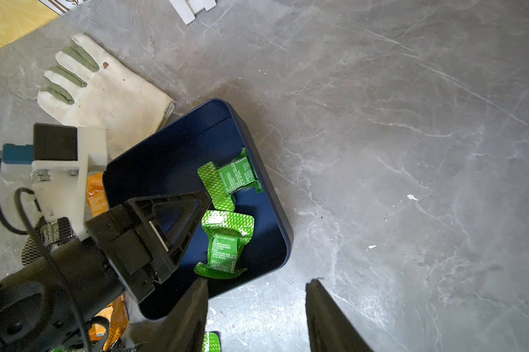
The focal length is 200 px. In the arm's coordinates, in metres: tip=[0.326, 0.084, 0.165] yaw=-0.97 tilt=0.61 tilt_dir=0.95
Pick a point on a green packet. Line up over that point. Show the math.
Green packet: at (228, 228)
Where the gripper would land: (281, 234)
Error right in the image: about -0.067 m
Error up in the image: about 0.006 m
Image right, in the arm's axes = (cos(yaw), sin(yaw)) = (cos(-0.97), sin(-0.97)) = (0.565, -0.825)
Image up, in the arm's axes = (-sin(yaw), cos(yaw)) = (0.825, 0.565)
Move = error right * image right + error up * image up = -0.067 * (0.565, -0.825) + 0.006 * (0.825, 0.565) = (-0.033, 0.059) m
Goal = tip + move = (0.326, 0.084) + (-0.033, 0.059) = (0.293, 0.143) m
Distance to move = sqrt((-0.033)^2 + 0.059^2) = 0.068 m
Lined up to begin with (within 0.02 m)? 0.068 >= 0.02, so no
